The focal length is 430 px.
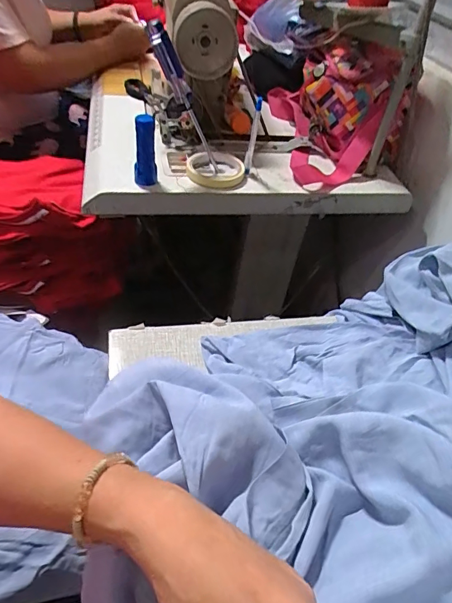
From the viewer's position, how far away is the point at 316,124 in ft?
2.525

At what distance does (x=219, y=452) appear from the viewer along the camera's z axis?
12.12 inches

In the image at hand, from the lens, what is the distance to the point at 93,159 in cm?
75.0

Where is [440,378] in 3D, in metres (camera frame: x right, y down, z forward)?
(0.195, 0.070, 0.393)

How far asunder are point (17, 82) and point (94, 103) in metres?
0.149

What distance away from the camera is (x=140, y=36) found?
98.2 cm

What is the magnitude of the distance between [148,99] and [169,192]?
1.080 feet

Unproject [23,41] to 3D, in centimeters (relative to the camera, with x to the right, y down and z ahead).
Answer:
(-37.5, -48.2, 80.0)

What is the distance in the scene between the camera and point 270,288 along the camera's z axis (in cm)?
98.8

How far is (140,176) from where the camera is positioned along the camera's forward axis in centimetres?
64.3

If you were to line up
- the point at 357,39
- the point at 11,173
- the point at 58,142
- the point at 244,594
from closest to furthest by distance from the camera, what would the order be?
the point at 244,594
the point at 357,39
the point at 11,173
the point at 58,142

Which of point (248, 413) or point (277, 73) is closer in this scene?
point (248, 413)

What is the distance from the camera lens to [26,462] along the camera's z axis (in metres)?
0.258

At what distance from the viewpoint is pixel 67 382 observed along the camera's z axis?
0.576 metres

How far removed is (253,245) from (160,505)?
0.691 m

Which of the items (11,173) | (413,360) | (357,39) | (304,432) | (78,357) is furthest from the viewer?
(11,173)

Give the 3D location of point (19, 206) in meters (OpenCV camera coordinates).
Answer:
(-0.326, -0.150, 0.684)

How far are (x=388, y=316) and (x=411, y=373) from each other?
0.315 feet

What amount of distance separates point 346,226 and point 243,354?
0.696m

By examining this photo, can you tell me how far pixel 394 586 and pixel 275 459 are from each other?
0.331ft

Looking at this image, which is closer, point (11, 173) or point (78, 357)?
point (78, 357)

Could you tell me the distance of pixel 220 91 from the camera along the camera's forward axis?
79.5cm

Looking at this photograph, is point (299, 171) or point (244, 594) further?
point (299, 171)
